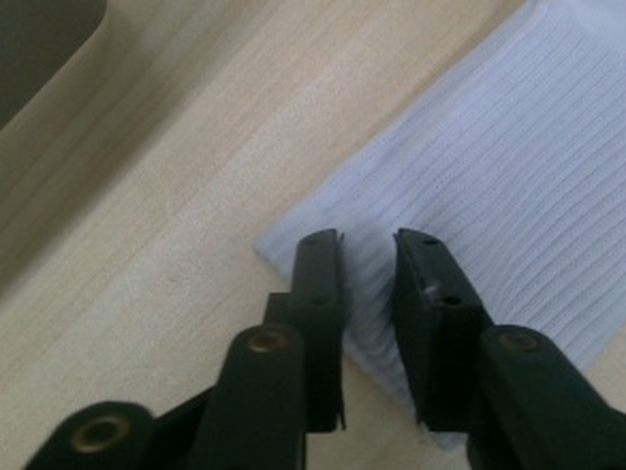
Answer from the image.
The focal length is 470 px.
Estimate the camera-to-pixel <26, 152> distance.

Maybe 125 millimeters.

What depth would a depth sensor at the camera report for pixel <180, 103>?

Depth: 126 millimeters.

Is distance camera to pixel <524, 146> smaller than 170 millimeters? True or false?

True

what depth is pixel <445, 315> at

I'd estimate 72 millimeters.

